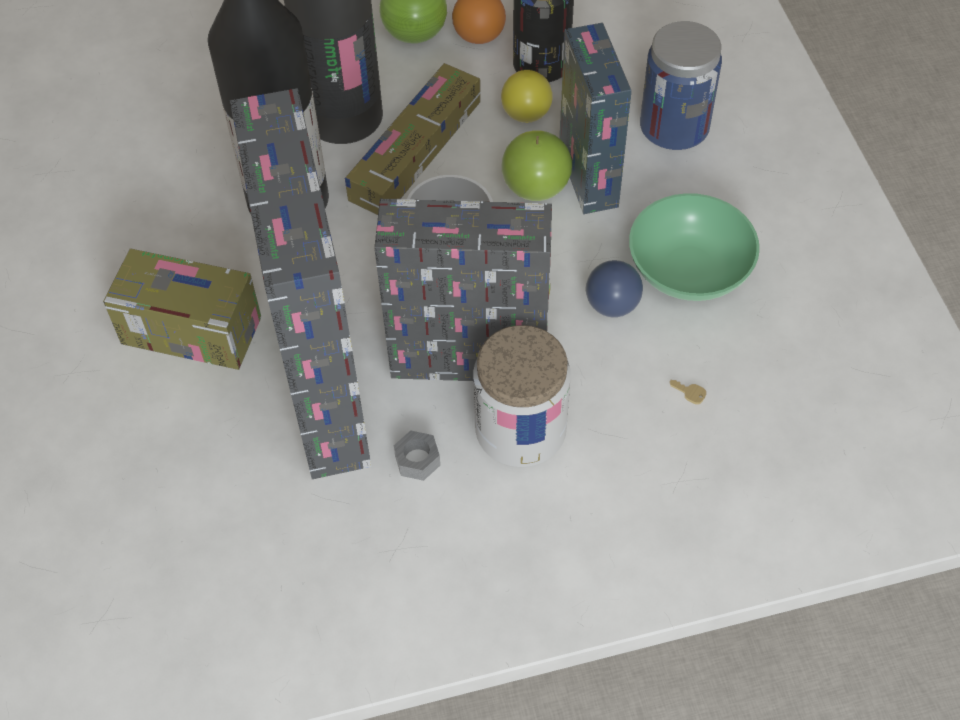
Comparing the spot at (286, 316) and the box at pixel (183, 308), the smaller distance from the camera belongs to the spot at (286, 316).
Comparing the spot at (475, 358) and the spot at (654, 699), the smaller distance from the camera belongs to the spot at (475, 358).
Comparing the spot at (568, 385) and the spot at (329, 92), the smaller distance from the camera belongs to the spot at (568, 385).
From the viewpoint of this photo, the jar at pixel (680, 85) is 1.4 m away.
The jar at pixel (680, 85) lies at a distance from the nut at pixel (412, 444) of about 0.5 m.
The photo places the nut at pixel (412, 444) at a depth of 1.3 m.
